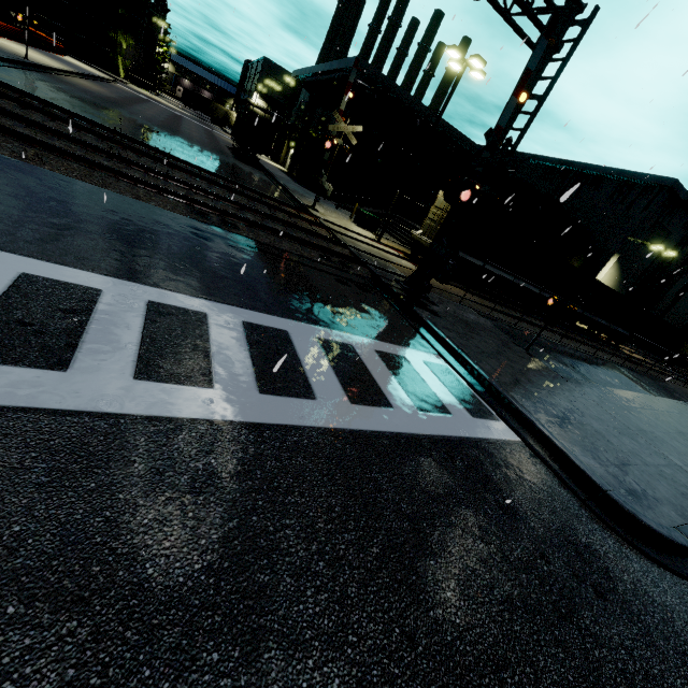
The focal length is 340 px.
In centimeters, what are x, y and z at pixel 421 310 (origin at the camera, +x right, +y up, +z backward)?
(249, 108, -1099)

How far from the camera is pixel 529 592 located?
3578mm

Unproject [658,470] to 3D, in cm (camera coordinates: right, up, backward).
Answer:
(717, -288, -785)

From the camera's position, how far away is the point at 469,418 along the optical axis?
6.45 m

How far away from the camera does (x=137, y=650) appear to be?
1.98 metres

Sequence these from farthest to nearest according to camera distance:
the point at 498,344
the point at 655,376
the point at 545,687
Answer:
the point at 655,376 → the point at 498,344 → the point at 545,687

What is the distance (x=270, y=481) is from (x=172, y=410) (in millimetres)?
1259

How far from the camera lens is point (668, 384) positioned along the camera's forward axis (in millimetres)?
26859

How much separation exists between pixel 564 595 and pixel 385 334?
222 inches

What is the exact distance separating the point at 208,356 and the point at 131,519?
235cm

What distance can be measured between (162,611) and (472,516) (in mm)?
3400

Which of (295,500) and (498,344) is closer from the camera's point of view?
(295,500)

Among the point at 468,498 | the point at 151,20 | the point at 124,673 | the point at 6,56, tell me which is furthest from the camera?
the point at 151,20

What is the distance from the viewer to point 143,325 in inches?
179

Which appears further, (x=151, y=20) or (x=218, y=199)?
(x=151, y=20)

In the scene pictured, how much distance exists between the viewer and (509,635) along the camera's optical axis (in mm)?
3068

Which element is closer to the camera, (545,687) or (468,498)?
(545,687)

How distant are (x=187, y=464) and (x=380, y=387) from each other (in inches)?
138

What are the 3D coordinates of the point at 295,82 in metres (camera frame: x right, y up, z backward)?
(-6.27, 33.53, -44.06)

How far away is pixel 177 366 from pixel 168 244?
165 inches

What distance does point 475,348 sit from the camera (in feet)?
32.3

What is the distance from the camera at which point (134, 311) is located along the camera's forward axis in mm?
4719

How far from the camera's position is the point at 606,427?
8.95 meters
